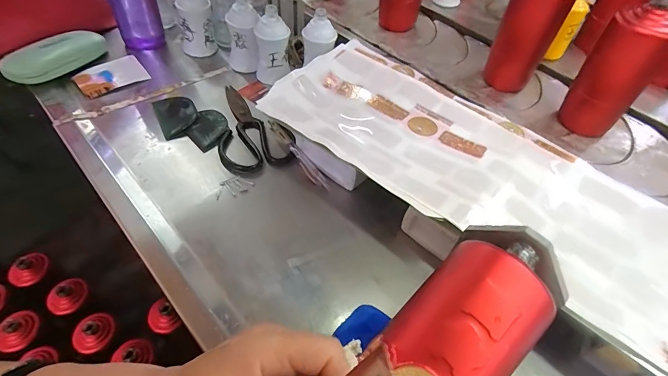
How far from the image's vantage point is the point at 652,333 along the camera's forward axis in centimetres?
33.2

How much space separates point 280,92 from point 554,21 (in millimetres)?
407

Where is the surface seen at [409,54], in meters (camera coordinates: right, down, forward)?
(0.136, -0.240, 0.660)

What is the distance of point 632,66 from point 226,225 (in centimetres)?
55.5

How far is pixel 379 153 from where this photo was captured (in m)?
0.45

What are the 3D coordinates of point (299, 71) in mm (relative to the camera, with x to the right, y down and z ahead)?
(-50, -168, 532)

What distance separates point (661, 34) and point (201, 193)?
593mm

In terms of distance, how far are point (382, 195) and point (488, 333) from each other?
0.26 metres

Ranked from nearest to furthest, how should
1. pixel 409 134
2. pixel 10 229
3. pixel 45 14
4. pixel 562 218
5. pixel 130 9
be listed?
pixel 562 218
pixel 409 134
pixel 45 14
pixel 130 9
pixel 10 229

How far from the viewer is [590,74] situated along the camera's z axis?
51.1cm

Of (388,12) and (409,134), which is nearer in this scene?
(409,134)

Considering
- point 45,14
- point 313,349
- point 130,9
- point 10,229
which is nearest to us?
point 313,349

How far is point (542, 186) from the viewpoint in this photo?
1.425 feet

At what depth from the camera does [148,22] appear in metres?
0.65

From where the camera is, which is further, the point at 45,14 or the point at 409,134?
the point at 45,14

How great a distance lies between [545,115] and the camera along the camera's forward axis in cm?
58.8

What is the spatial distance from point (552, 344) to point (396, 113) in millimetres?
331

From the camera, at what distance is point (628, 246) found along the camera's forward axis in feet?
1.29

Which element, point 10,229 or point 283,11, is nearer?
point 283,11

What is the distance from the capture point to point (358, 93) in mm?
540

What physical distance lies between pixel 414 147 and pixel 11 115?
1.57 metres

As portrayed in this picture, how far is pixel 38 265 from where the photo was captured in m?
0.81

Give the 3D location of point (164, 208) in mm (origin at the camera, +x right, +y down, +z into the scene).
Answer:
(-199, 23, 436)
